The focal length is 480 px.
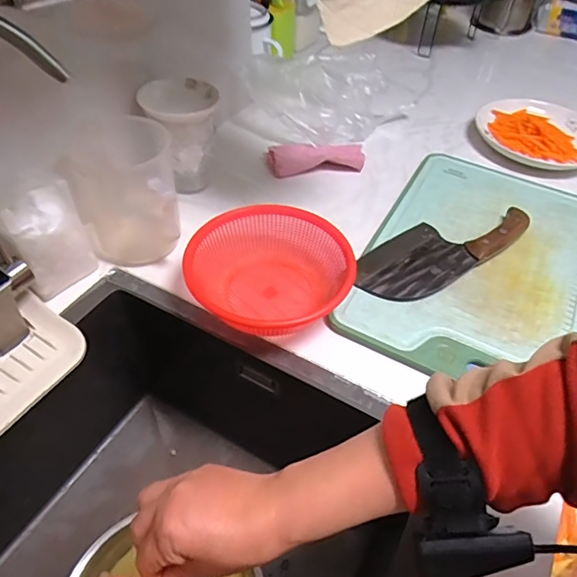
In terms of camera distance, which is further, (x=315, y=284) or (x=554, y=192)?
(x=554, y=192)

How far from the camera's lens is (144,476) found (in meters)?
0.631

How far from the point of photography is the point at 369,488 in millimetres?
297

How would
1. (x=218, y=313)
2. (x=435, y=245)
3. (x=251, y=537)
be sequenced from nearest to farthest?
(x=251, y=537) → (x=218, y=313) → (x=435, y=245)

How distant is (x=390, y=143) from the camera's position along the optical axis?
88.0 centimetres

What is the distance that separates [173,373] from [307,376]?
23.3cm

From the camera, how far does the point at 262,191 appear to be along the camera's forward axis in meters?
0.700

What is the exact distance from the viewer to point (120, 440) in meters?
0.648

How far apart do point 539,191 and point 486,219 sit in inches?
5.54

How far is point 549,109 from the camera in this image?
3.018 ft

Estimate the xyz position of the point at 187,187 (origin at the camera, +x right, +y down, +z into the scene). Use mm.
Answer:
(-142, -142, 671)

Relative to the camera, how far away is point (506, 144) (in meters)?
0.831

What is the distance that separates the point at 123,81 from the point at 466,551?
1.953 feet

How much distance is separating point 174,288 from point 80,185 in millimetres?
148

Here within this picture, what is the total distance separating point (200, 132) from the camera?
61.1 centimetres

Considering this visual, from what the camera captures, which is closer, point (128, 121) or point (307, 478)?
point (307, 478)

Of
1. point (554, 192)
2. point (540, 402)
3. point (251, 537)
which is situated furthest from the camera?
point (554, 192)

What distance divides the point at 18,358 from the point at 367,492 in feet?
1.200

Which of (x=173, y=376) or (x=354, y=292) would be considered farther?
(x=173, y=376)

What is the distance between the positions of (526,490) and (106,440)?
54.2 cm

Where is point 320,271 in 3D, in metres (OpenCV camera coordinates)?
(0.039, -0.021, 0.580)

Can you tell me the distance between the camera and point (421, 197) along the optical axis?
2.274ft

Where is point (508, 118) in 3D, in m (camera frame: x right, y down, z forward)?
(0.412, -0.318, 0.891)
